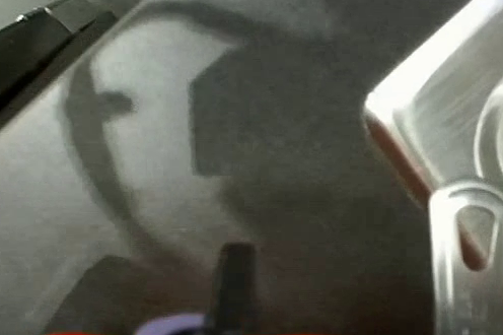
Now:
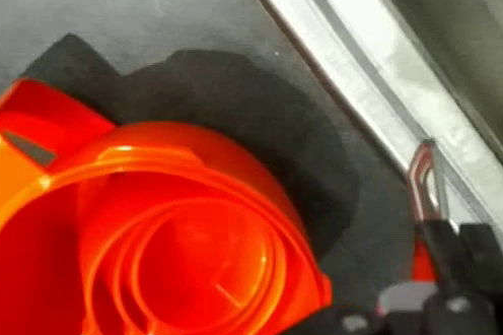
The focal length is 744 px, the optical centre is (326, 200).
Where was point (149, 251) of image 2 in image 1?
out of view
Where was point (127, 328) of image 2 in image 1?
out of view
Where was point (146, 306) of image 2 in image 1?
out of view
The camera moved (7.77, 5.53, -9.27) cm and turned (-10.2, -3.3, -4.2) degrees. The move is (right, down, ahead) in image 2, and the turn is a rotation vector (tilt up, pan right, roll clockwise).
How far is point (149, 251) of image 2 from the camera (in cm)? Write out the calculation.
Match in image 1: out of view, so can't triangulate
Depth by eye ≈ 32.4 cm
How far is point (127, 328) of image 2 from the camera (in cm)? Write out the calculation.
Match in image 1: out of view, so can't triangulate
Depth by eye ≈ 32.6 cm
